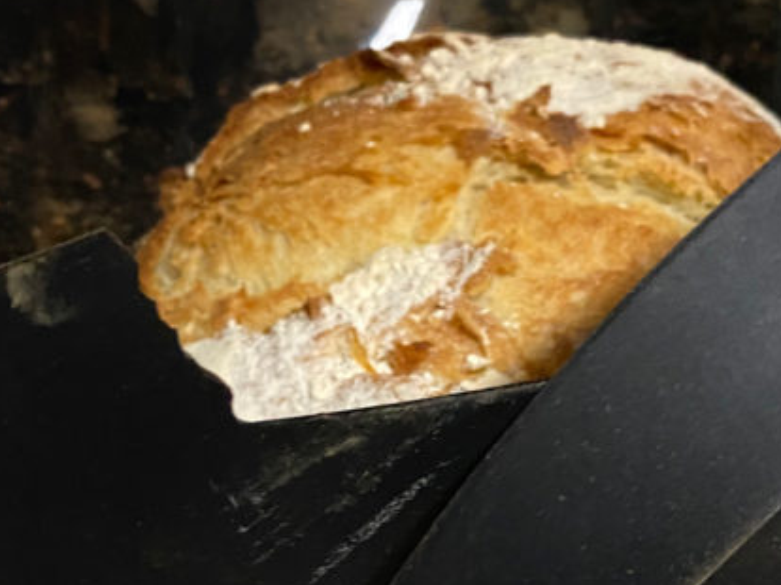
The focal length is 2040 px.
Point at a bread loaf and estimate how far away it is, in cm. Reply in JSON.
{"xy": [440, 214], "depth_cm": 53.4}
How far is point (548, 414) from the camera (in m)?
0.410
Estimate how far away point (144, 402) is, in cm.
41.6
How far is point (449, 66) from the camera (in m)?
0.572
